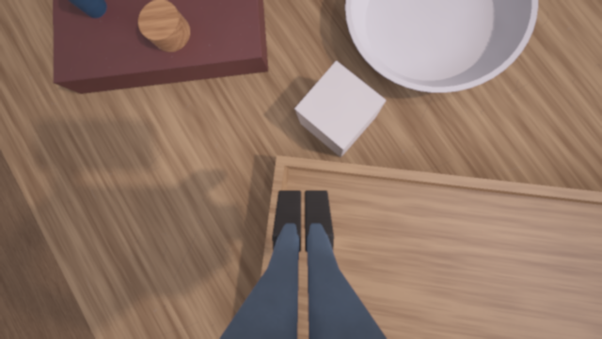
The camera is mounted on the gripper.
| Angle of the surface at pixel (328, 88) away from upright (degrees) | 90 |
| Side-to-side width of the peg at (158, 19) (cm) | 2.6 |
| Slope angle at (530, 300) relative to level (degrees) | 0 |
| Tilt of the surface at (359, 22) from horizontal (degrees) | 59 |
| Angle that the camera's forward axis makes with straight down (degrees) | 7 |
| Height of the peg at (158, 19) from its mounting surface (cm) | 1.5 |
